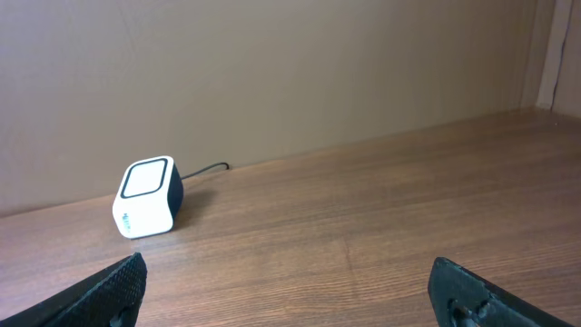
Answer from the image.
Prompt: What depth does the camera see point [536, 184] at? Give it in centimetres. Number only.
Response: 39.0

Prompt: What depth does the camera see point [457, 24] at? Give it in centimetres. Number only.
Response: 53.4

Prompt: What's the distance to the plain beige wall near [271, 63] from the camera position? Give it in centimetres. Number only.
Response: 54.6

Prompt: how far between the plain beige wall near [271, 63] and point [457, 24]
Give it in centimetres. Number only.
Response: 34.8

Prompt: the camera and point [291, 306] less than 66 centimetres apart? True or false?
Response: True.

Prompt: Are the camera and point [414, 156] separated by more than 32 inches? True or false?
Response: False.

